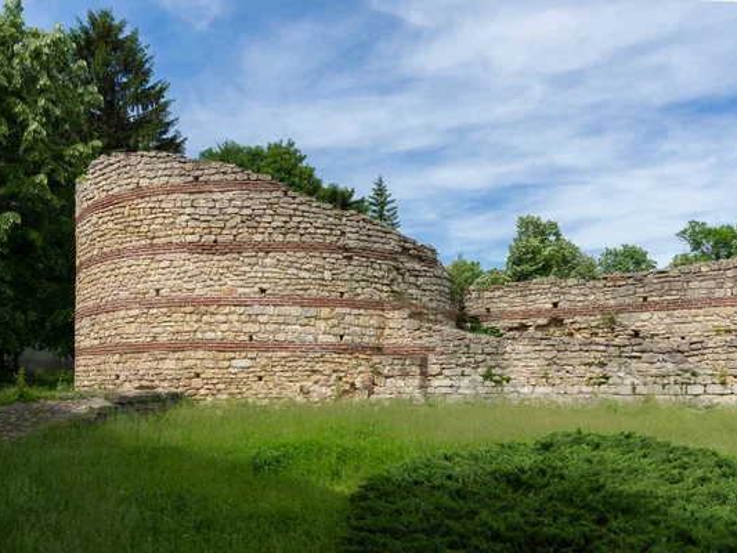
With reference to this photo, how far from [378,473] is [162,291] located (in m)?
7.30

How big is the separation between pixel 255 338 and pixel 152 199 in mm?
3399

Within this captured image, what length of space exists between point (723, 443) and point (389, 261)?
7.11 metres

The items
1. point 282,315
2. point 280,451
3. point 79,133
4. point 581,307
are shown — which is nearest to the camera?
point 280,451

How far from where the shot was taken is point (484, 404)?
12.9 m

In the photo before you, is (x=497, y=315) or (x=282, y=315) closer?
(x=282, y=315)

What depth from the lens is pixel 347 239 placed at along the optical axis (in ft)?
45.9

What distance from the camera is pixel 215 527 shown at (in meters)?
6.11

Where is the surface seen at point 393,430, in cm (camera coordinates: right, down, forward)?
(33, 206, 974)

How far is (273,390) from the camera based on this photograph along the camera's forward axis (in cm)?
1315

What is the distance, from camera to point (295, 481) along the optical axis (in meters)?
7.68

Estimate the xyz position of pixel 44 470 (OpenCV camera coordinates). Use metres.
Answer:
(-3.28, 1.97, 7.36)

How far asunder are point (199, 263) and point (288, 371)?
2610 millimetres

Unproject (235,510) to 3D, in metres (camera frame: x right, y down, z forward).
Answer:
(-1.19, 2.09, 6.49)

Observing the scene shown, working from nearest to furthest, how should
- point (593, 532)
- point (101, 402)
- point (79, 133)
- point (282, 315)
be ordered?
point (593, 532) < point (101, 402) < point (282, 315) < point (79, 133)

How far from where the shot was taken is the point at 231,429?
32.9 feet

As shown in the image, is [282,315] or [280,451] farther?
[282,315]

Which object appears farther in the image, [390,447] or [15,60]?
[15,60]

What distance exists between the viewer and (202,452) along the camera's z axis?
8.73 meters

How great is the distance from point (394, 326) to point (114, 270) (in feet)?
18.3

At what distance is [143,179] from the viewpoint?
14.2 metres

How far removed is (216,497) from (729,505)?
4.53 m

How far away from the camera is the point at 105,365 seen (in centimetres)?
1412
